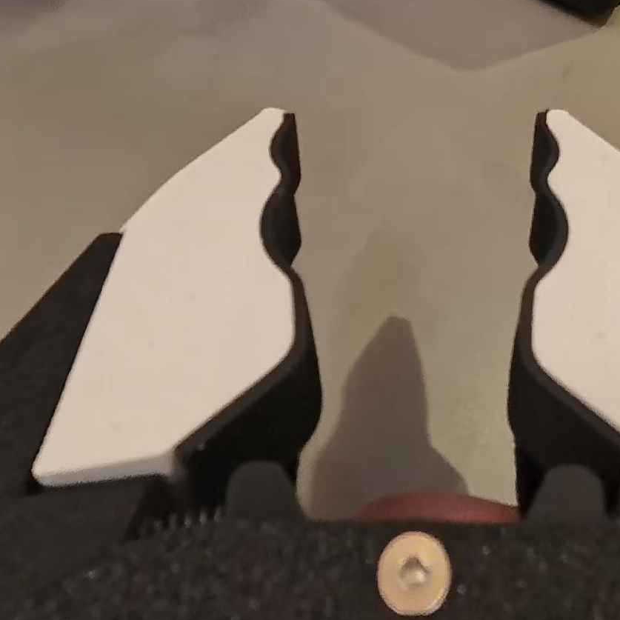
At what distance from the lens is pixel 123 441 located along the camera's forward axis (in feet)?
0.24

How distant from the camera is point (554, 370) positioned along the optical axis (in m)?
0.07

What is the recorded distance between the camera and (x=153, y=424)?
0.07m

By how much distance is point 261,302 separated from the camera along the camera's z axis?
0.08 metres

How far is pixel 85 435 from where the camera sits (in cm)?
7.4

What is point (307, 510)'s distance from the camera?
6.74 inches
